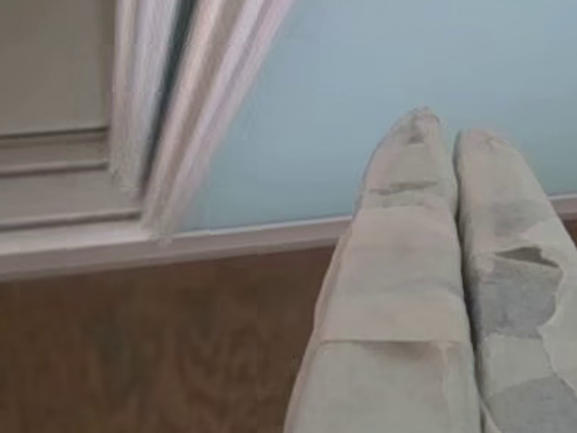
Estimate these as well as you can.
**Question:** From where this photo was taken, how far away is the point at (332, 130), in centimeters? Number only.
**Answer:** 57

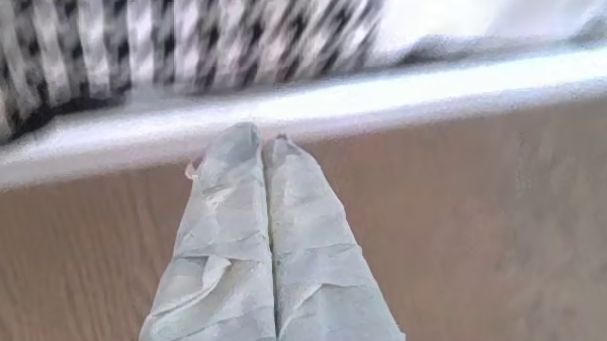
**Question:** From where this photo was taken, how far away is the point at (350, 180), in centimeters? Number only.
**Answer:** 52

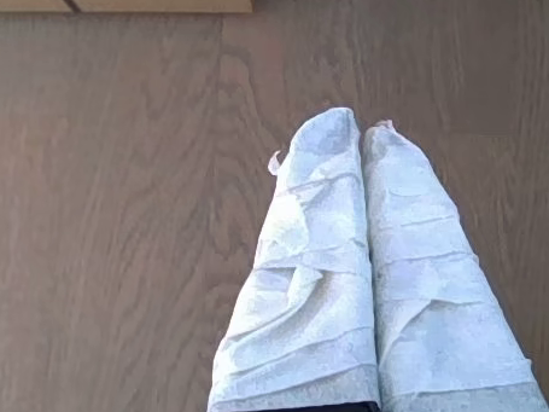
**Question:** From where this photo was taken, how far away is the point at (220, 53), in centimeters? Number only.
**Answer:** 71

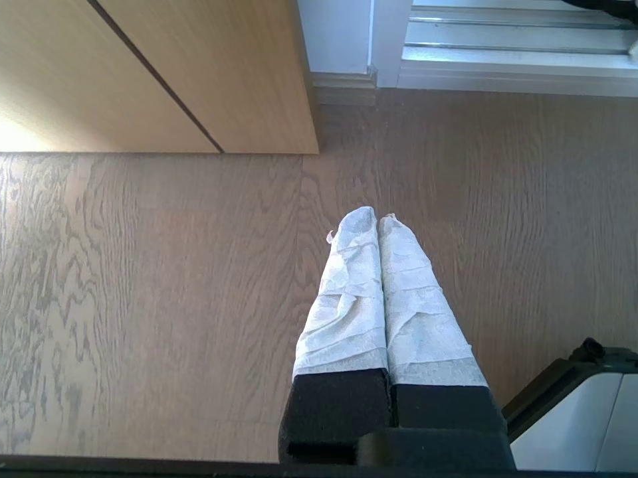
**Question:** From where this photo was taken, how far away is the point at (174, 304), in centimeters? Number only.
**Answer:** 70

